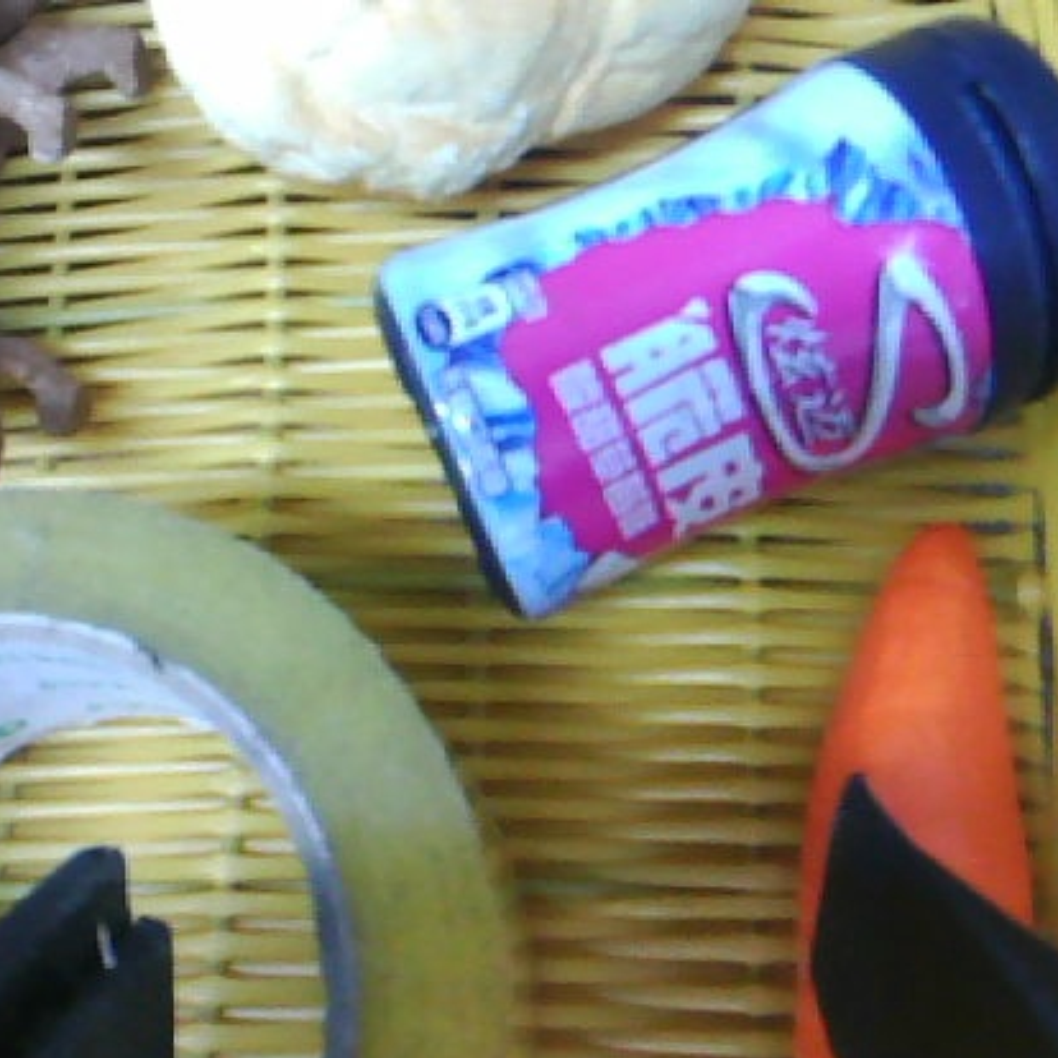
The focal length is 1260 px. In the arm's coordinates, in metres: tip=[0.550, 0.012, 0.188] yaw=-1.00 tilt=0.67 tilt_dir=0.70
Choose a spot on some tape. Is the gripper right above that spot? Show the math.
Tape: at (405, 770)
Spot straight below the gripper: (496, 932)
Error right in the image ≈ -0.009 m
Error up in the image ≈ 0.015 m
Image right, in the arm's axes = (cos(yaw), sin(yaw)) = (cos(-1.00), sin(-1.00)) = (0.540, -0.841)
Image up, in the arm's axes = (-sin(yaw), cos(yaw)) = (0.841, 0.540)
Move = error right × image right + error up × image up = -0.009 × (0.540, -0.841) + 0.015 × (0.841, 0.540) = (0.008, 0.016) m
Goal = tip + move = (0.550, 0.012) + (0.008, 0.016) = (0.558, 0.028) m
Distance to move = √(0.008² + 0.016²) = 0.018 m
Lined up (within 0.02 m)? 0.018 < 0.02, so yes
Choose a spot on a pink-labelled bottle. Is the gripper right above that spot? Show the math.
Pink-labelled bottle: at (750, 330)
Spot straight below the gripper: (496, 932)
Error right in the image ≈ 0.030 m
Error up in the image ≈ 0.065 m
Image right, in the arm's axes = (cos(yaw), sin(yaw)) = (cos(-1.00), sin(-1.00)) = (0.540, -0.841)
Image up, in the arm's axes = (-sin(yaw), cos(yaw)) = (0.841, 0.540)
Move = error right × image right + error up × image up = 0.030 × (0.540, -0.841) + 0.065 × (0.841, 0.540) = (0.071, 0.010) m
Goal = tip + move = (0.550, 0.012) + (0.071, 0.010) = (0.621, 0.022) m
Distance to move = √(0.071² + 0.010²) = 0.072 m
Lined up (within 0.02 m)? 0.072 ≥ 0.02, so no
